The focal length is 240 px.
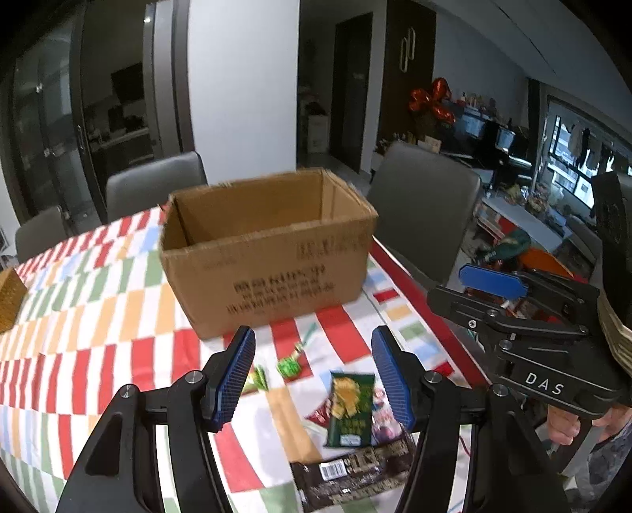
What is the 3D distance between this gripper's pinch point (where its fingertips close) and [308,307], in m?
0.19

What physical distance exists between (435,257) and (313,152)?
323.7 cm

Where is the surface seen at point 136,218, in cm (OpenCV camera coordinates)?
(-49.4, -13.9, 54.0)

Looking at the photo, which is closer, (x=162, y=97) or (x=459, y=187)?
(x=459, y=187)

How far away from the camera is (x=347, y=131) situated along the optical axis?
2.87 m

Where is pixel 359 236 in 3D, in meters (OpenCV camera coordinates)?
(0.051, -0.035, 0.264)

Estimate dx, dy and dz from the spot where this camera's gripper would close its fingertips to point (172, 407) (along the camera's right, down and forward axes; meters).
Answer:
(-0.044, 0.009, -0.072)

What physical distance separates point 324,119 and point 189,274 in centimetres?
359.2

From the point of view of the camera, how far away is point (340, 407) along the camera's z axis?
0.22m

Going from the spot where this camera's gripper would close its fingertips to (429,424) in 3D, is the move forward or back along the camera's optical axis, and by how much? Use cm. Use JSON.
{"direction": "back", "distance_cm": 7.6}

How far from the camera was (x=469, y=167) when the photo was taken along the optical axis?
7.855ft

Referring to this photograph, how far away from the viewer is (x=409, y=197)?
2.402 feet

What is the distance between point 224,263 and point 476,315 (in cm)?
21.0

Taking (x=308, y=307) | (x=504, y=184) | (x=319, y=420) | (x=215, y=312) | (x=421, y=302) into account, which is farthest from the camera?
(x=504, y=184)

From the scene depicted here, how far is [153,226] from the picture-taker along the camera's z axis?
507mm

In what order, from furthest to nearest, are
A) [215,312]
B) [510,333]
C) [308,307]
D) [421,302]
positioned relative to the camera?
[421,302] → [308,307] → [215,312] → [510,333]

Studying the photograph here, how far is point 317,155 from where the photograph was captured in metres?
3.35

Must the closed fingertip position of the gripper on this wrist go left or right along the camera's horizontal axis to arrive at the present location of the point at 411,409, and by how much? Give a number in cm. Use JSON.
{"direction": "right", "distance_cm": 3.2}

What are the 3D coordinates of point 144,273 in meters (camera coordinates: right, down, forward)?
(-0.325, 0.009, 0.386)

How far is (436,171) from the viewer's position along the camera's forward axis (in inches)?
25.14

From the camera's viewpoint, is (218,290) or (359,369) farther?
(359,369)

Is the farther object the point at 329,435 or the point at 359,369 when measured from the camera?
the point at 359,369

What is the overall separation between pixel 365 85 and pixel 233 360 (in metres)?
3.00

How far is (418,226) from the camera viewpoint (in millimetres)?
730

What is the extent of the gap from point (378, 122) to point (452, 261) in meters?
2.14

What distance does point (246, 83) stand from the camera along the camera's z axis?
0.99 meters

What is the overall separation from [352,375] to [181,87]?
143.3cm
